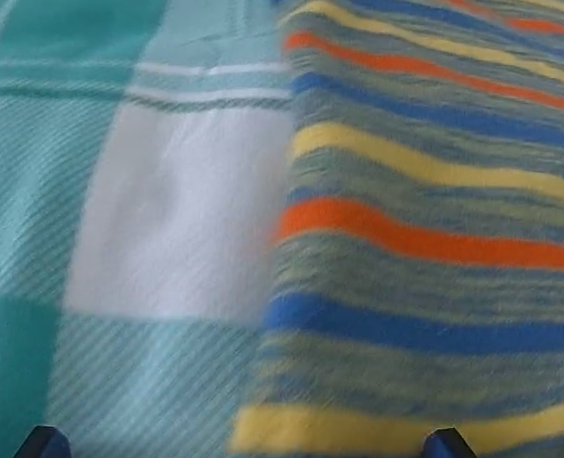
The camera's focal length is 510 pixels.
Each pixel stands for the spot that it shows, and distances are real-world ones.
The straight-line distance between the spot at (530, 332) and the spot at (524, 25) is 18.2cm.
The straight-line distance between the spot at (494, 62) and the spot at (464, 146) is 6.7cm.
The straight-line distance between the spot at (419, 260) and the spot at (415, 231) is 0.9cm.
